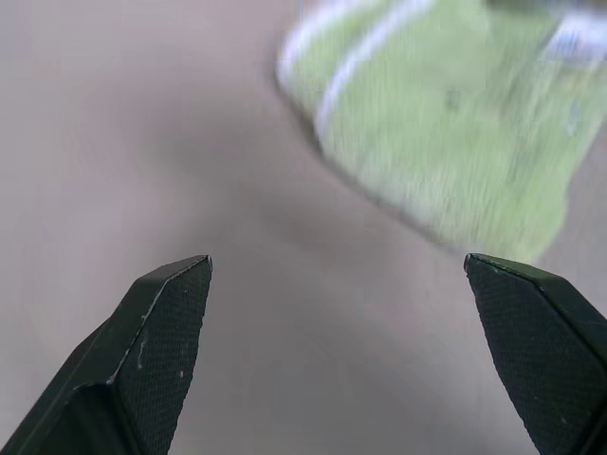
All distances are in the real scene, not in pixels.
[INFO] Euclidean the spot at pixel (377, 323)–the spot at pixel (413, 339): 1.3 cm
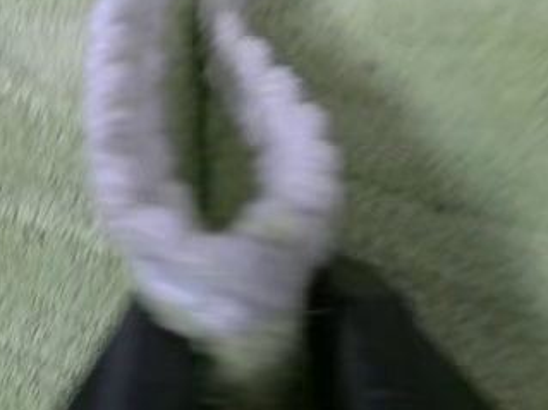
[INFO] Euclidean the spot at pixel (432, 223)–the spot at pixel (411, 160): 1.0 cm
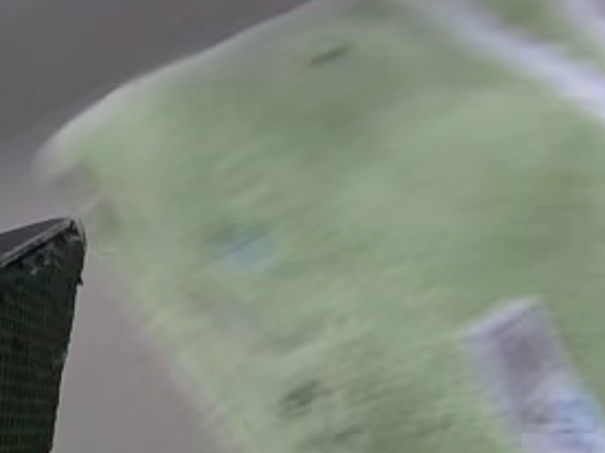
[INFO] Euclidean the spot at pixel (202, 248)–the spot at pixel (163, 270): 0.9 cm
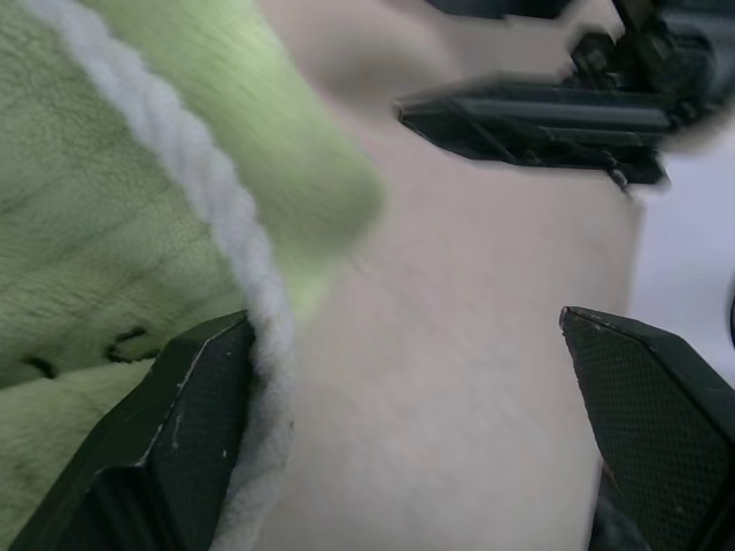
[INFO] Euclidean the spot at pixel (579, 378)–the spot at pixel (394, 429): 7.9 cm
